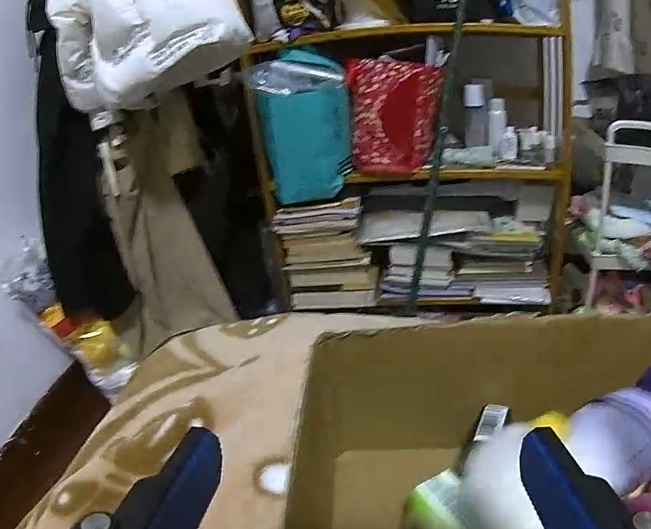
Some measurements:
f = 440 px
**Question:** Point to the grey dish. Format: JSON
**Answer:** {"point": null}

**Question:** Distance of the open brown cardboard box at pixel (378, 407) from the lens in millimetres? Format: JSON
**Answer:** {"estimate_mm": 264}

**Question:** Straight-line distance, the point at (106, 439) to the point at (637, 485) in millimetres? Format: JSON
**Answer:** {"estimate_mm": 412}

